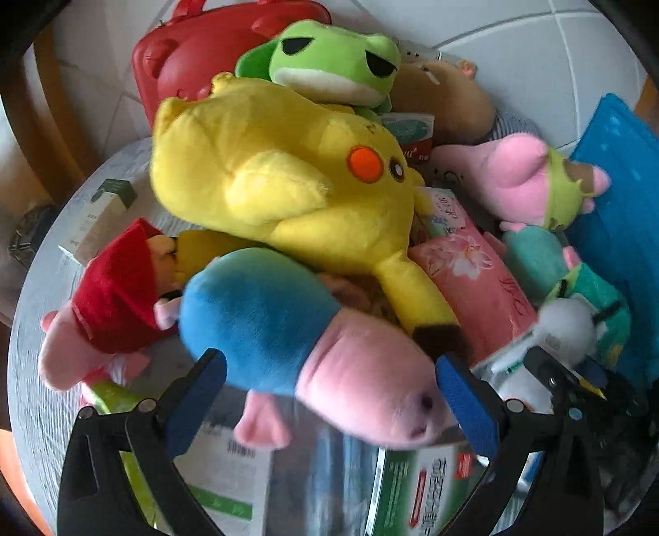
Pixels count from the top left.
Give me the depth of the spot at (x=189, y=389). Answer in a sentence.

The spot at (x=189, y=389) has a depth from the camera of 2.9 in.

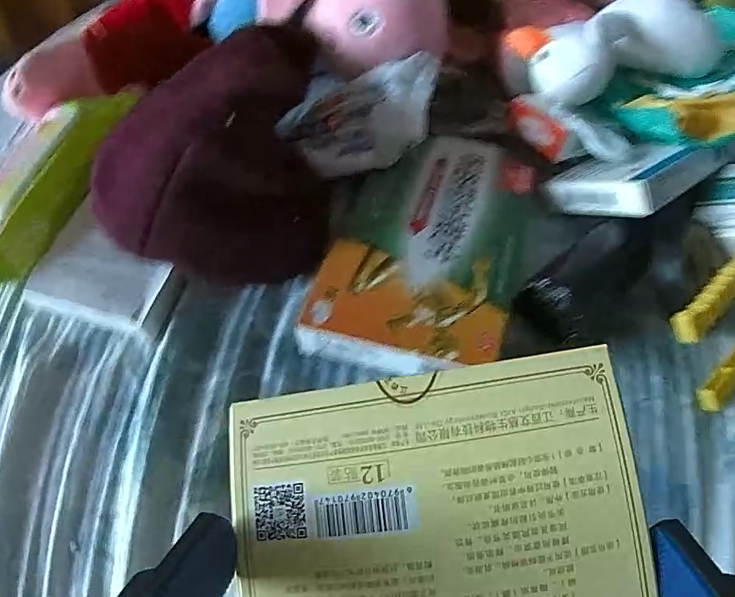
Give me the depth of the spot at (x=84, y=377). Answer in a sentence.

The spot at (x=84, y=377) has a depth from the camera of 8.5 in.

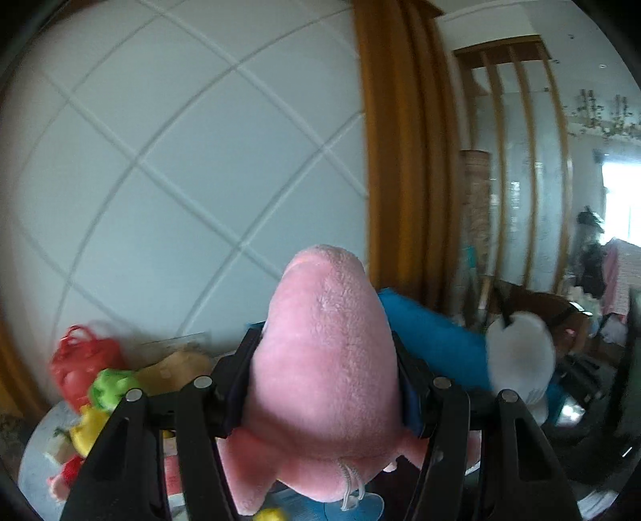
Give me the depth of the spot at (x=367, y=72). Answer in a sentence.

The spot at (x=367, y=72) has a depth from the camera of 25.0 in.

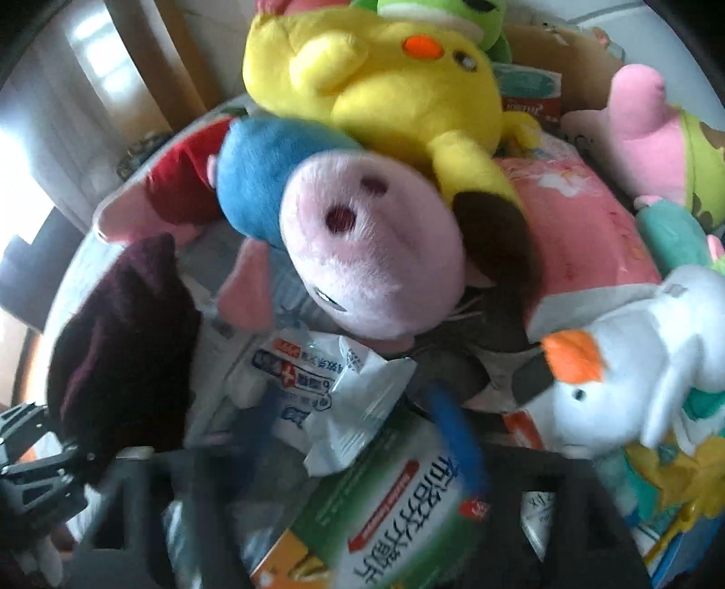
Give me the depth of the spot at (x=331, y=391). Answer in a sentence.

The spot at (x=331, y=391) has a depth from the camera of 5.1 in.

